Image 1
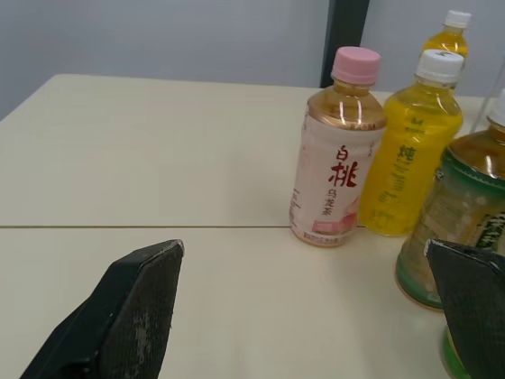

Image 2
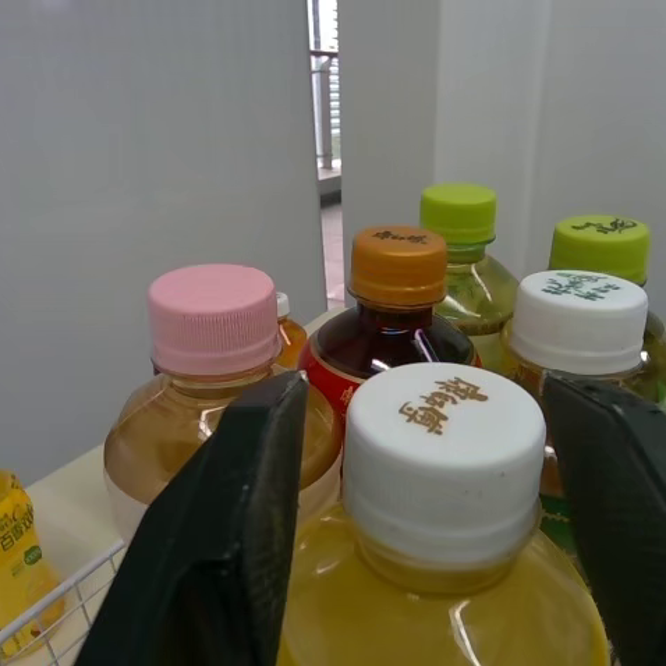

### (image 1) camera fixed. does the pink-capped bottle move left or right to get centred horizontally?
left

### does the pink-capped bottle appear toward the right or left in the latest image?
left

